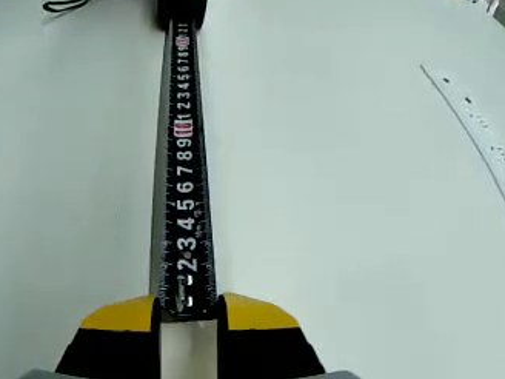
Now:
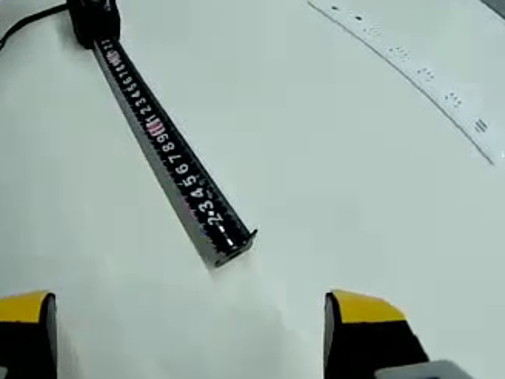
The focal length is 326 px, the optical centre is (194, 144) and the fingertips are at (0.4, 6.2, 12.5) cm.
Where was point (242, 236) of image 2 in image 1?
[207, 302]
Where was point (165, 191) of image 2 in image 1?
[153, 204]
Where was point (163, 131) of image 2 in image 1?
[189, 136]
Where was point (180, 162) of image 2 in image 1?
[187, 179]
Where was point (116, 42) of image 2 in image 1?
[193, 29]
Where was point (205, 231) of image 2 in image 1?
[166, 274]
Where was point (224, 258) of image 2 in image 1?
[172, 315]
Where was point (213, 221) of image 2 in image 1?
[184, 265]
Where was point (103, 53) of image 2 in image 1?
[175, 35]
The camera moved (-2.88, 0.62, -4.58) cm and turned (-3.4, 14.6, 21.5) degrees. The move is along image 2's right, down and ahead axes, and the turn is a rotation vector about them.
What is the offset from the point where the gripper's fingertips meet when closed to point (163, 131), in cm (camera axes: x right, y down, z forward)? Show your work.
Same point in image 1: (189, 136)
Lens distortion: small
Corrected for the turn = (189, 136) rotated by (3.4, -14.6, -21.5) degrees = (99, 135)
Parallax in x = 99 - 163 = -64 px
Pixels from centre = 99 - 194 = -95 px
Depth = (focal length × move right - pixels from centre × move ahead) / parallax = (326 × (-2.88) - (-95) × (-4.58)) / (-64) = (-938.88 - 435.1) / (-64) = -1373.98 / (-64) = 21.5 cm
Right of the camera = (x - centre x) × depth / focal length = (163 - 194) × 21.5 / 326 = -2.0 cm
Down from the camera = (y - centre y) × depth / focal length = (131 - 144) × 21.5 / 326 = -0.9 cm
From the fingertips = (right, down, depth) - fingertips = (-2.0, -0.9, 21.5) - (0.4, 6.2, 12.5) = (-2.4, -7.1, 9.0) cm
Would the fingertips close on that exact spot? no
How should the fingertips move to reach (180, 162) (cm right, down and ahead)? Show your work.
Same point in image 1: (187, 179)
Lens distortion: small
Corrected for the turn = (187, 179) rotated by (3.4, -14.6, -21.5) degrees = (114, 177)
Parallax in x = 114 - 180 = -66 px
Pixels from centre = 114 - 194 = -80 px
Depth = (focal length × move right - pixels from centre × move ahead) / parallax = (326 × (-2.88) - (-80) × (-4.58)) / (-66) = (-938.88 - 366.4) / (-66) = -1305.28 / (-66) = 19.8 cm
Right of the camera = (x - centre x) × depth / focal length = (180 - 194) × 19.8 / 326 = -0.9 cm
Down from the camera = (y - centre y) × depth / focal length = (162 - 144) × 19.8 / 326 = 1.1 cm
From the fingertips = (right, down, depth) - fingertips = (-0.9, 1.1, 19.8) - (0.4, 6.2, 12.5) = (-1.3, -5.1, 7.3) cm
Would the fingertips close on that exact spot? no
